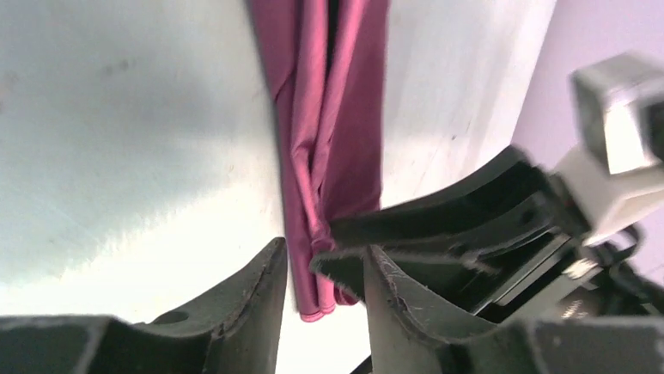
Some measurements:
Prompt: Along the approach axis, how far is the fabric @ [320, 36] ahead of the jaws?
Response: 3in along the approach axis.

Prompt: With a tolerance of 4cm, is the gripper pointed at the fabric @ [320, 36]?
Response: Nope.

